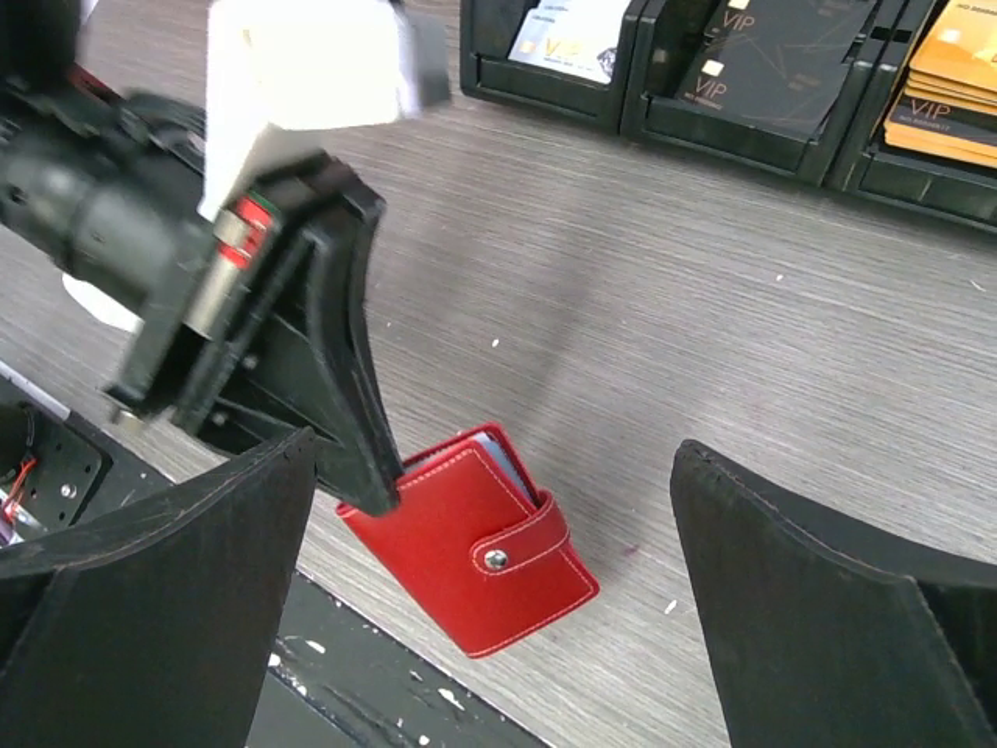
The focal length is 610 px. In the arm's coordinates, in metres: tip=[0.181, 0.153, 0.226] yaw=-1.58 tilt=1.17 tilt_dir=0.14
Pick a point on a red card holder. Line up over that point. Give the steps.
Red card holder: at (479, 549)
Where the gripper would land: (619, 502)
Gap right in the image ~ -0.041 m
Gap up in the image ~ -0.025 m
Image right, in the arm's axes = (cos(yaw), sin(yaw)) = (cos(-1.58), sin(-1.58)) = (-0.009, -1.000)
Image up, in the arm's axes = (-sin(yaw), cos(yaw)) = (1.000, -0.009)
Move = gap right * image right + gap up * image up = -0.041 * (-0.009, -1.000) + (-0.025) * (1.000, -0.009) = (-0.025, 0.041) m
Goal = tip + move = (0.181, 0.153) + (-0.025, 0.041) = (0.156, 0.194) m
Distance to move = sqrt((-0.025)**2 + 0.041**2) = 0.048 m
Lined up already (within 0.02 m)? 0.048 >= 0.02, so no
